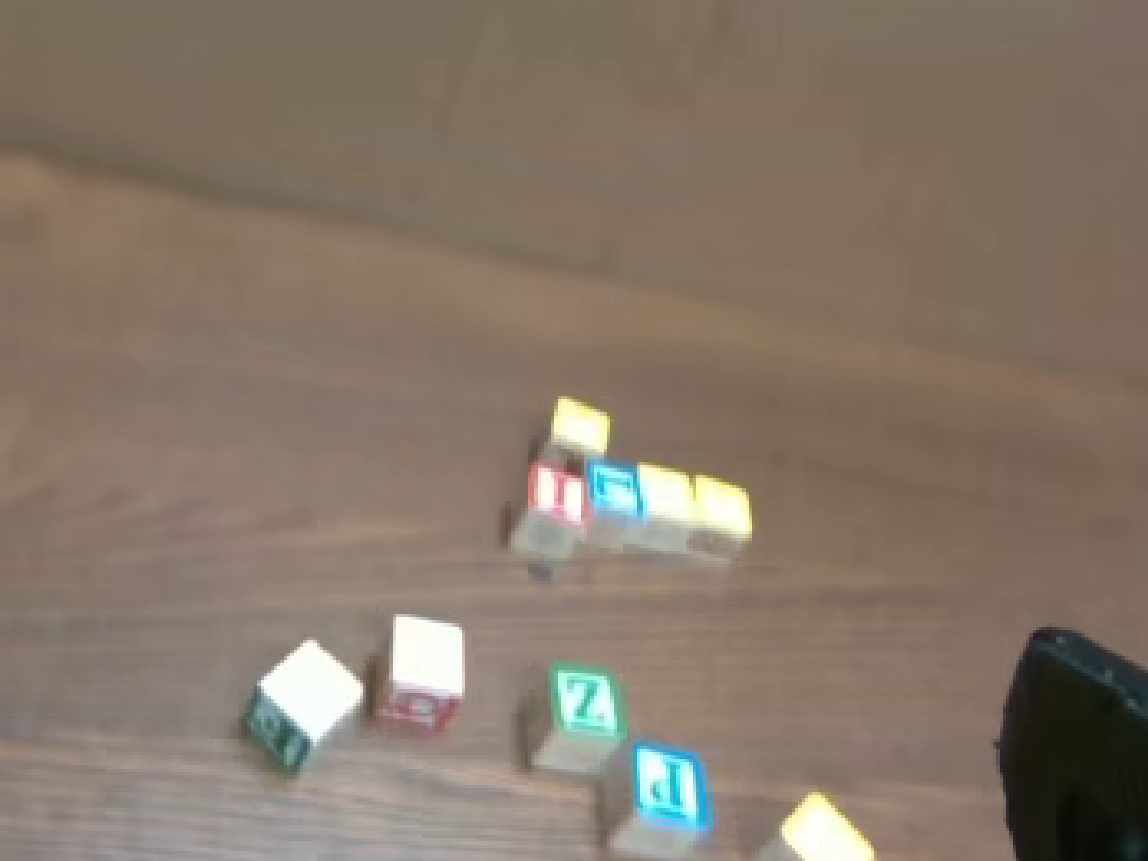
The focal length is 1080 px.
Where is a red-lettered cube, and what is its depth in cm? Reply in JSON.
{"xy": [427, 654], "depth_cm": 42.7}
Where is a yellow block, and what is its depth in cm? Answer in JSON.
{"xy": [823, 836], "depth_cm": 41.5}
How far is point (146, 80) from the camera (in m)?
0.641
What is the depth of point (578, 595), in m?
0.518
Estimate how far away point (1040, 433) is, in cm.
76.7
